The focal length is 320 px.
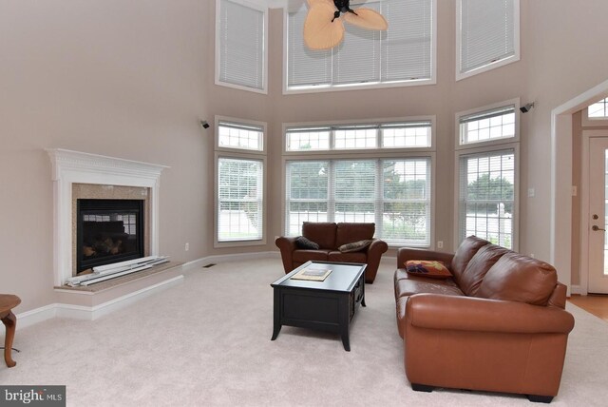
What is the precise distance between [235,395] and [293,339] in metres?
0.86

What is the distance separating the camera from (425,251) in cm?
390

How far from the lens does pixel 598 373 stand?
231 cm

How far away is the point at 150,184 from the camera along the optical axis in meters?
4.60

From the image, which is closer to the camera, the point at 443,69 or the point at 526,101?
the point at 526,101

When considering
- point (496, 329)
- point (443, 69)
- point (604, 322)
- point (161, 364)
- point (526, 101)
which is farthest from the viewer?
point (443, 69)

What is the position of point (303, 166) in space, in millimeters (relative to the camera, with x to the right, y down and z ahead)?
(-10, -745, 6566)

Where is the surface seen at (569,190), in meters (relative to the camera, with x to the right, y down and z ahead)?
(3.38, -0.16, 4.11)

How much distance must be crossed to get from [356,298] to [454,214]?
3.46 meters

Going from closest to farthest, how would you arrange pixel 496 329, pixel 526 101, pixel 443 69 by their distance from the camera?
pixel 496 329
pixel 526 101
pixel 443 69

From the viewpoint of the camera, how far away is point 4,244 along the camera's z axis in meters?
2.87

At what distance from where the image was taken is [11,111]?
9.53 ft

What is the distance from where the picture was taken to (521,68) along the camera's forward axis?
4.89 metres

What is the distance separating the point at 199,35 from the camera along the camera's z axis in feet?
18.5

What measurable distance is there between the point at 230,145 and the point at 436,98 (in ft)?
13.0

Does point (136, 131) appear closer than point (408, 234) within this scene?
Yes

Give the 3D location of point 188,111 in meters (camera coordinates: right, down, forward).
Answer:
(-1.96, -1.55, 5.46)

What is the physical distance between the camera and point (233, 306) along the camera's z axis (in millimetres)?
3664

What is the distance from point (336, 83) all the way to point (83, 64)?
14.0 ft

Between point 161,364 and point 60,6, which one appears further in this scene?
point 60,6

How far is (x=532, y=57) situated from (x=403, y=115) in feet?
6.75

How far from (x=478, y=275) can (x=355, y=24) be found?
9.48 feet

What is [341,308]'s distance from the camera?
263cm
